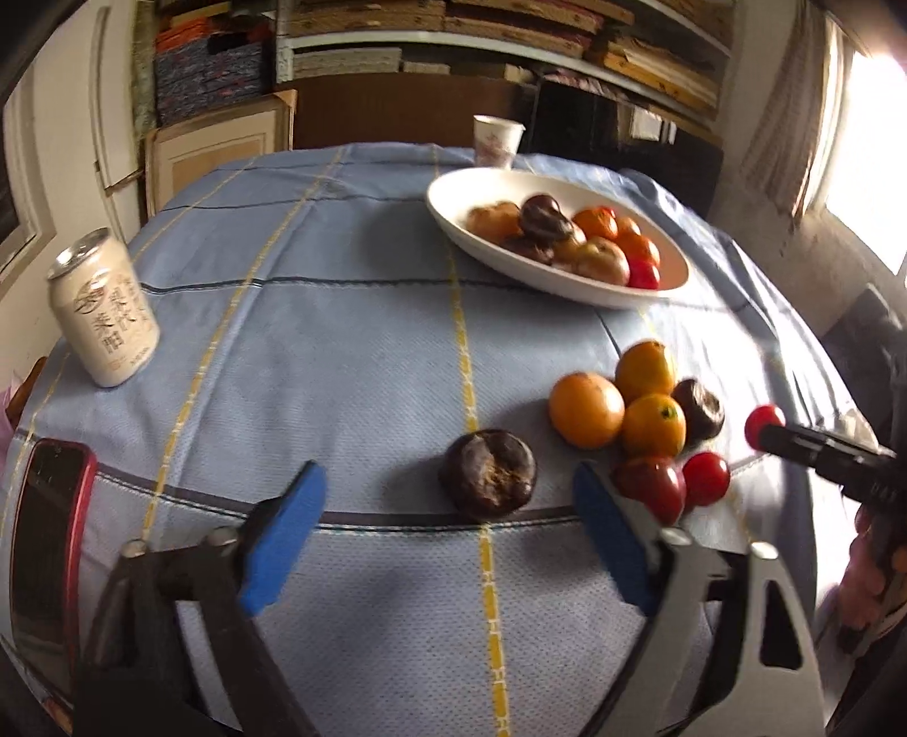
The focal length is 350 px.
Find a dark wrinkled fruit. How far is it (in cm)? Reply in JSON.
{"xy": [488, 474], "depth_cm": 13.3}
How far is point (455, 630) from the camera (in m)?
0.106
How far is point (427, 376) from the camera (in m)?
0.188
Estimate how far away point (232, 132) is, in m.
0.846
